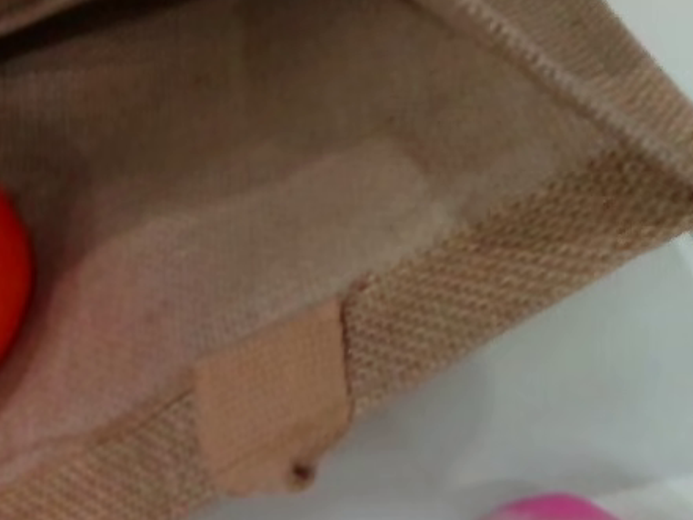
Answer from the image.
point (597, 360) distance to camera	24 cm
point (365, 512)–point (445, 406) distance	3 cm
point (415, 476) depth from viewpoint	23 cm
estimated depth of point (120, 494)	23 cm
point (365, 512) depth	23 cm
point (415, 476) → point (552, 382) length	4 cm
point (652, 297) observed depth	24 cm
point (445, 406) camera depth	24 cm
